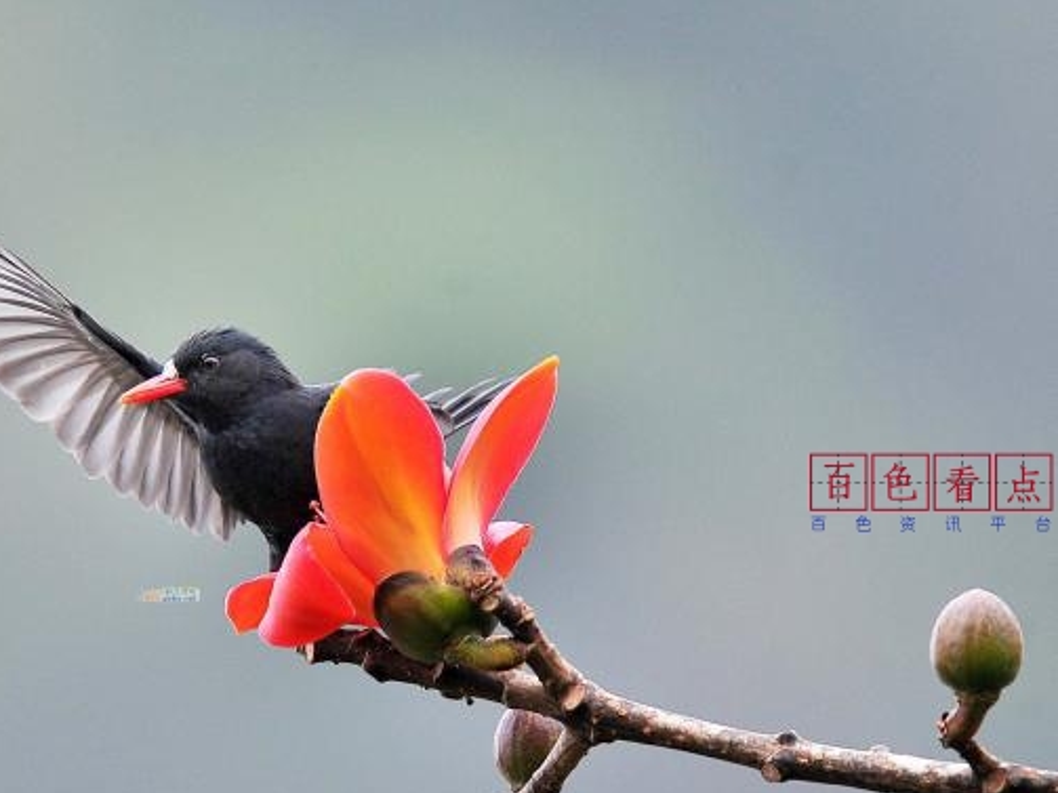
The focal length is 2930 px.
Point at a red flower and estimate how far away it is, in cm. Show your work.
Position in the image: (394, 503)
Opposite edges: (238, 629), (558, 360)
Size in pixels = √((558 − 238)² + (629 − 360)²) = 418 px
Physical size ≈ 11.7 cm
Distance from the camera = focal length × physical size ÷ size in pixels = 2930 × 11.7 ÷ 418 = 82.0 cm
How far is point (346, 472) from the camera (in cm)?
80.9
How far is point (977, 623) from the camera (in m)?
0.770
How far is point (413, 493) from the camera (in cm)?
81.4
